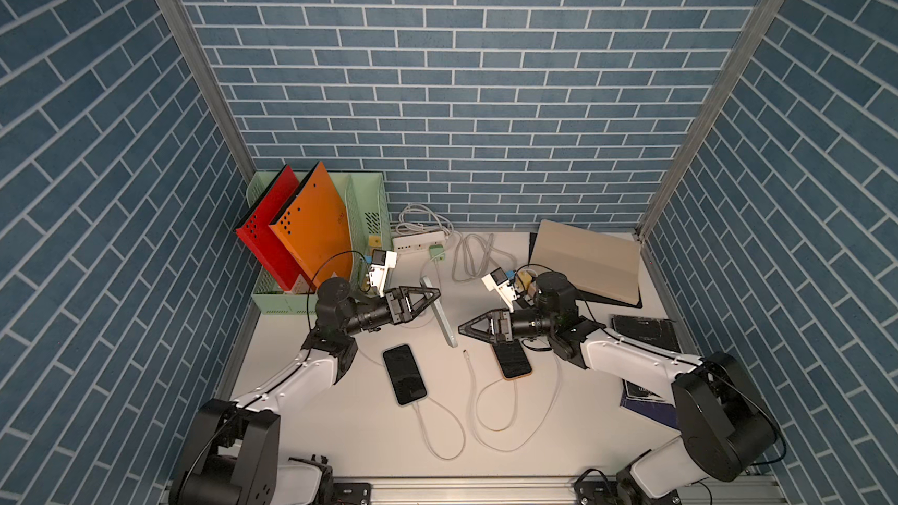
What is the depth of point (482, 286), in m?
0.768
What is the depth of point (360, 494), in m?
0.757
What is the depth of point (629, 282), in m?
1.103
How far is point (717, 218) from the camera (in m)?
0.941
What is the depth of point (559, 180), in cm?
112.2
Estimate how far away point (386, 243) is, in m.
1.131
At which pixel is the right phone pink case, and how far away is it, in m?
(511, 355), 0.943 m
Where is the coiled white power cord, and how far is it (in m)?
(471, 256), 1.178 m
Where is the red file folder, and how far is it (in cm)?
(255, 228), 84.4 cm
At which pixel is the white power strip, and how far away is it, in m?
(421, 244), 1.159 m
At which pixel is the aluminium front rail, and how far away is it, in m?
(708, 501), 0.688 m
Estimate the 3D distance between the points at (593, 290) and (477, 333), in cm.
51.2
